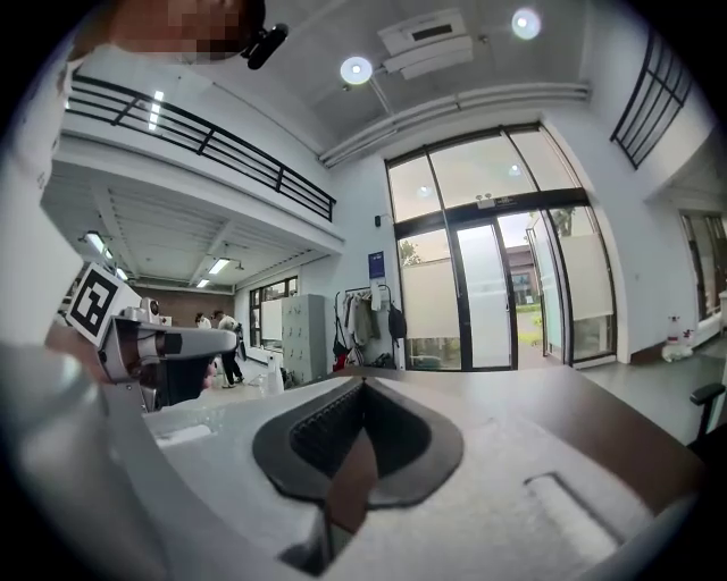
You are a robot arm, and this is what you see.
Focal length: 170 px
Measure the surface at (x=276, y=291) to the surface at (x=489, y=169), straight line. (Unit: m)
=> 5.701 meters.
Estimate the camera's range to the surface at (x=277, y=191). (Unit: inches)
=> 90.1 inches.
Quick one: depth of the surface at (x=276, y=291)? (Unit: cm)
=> 466.4 centimeters.
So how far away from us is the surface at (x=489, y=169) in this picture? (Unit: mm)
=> 2214 millimeters.
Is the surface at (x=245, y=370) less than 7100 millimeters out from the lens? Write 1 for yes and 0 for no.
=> 1
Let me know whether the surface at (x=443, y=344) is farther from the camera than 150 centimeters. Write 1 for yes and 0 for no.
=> 1
